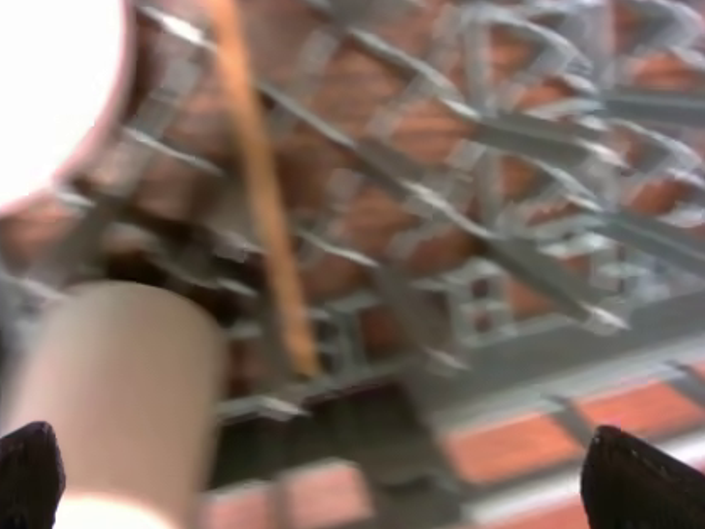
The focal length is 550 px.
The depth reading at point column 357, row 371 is 9.9 inches.
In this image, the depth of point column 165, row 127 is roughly 8.1 inches.
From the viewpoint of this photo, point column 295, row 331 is 9.5 inches away.
